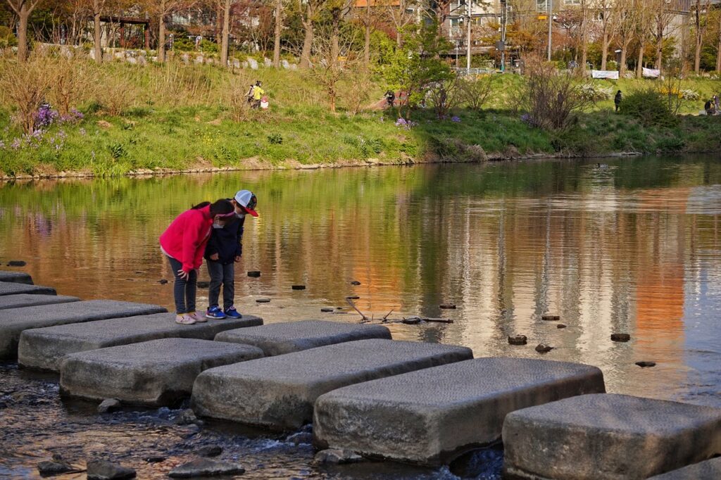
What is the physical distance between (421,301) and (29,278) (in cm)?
429

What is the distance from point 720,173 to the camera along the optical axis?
121 feet

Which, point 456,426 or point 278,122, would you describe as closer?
point 456,426

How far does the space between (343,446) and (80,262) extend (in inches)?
356

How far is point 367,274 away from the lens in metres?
14.0

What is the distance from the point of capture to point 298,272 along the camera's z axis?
14188 mm

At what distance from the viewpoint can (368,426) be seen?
6840 millimetres

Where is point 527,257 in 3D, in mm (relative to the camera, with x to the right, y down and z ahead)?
(2237, 241, 15508)

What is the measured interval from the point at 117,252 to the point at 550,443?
35.5 feet

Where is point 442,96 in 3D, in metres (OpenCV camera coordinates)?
(3.61, -6.33, 50.75)

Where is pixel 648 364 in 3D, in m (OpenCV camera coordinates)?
(2.26, 0.97, 9.04)

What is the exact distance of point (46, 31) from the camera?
69.8 m

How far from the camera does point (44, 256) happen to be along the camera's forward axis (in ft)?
51.6

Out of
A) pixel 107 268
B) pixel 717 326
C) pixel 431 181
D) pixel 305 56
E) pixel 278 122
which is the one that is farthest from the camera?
pixel 305 56

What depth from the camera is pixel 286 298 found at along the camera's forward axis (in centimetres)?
1225

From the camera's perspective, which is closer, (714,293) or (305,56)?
(714,293)

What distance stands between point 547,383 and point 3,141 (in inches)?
1133

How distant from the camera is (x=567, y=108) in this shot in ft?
167

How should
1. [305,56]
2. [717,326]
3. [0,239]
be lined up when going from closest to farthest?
[717,326] → [0,239] → [305,56]

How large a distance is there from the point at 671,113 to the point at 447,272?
4771 cm

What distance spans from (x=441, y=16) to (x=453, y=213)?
50.0 metres

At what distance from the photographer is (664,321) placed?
1092cm

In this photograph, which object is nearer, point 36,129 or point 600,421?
point 600,421
